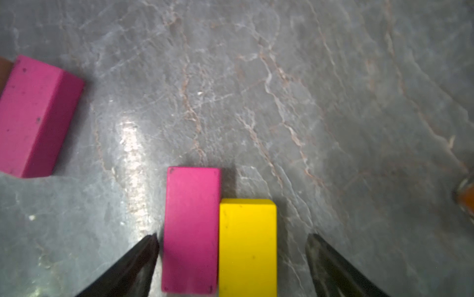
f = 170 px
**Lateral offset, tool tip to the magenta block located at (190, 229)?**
22 millimetres left

